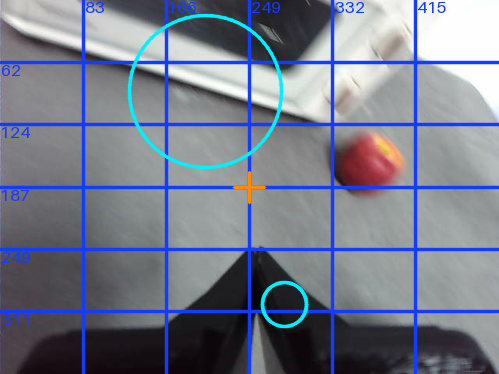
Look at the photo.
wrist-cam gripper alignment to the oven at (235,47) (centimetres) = 2.1 left and 7.8 up
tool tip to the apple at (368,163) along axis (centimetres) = 29.5
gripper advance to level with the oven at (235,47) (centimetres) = 27.3
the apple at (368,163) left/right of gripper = right
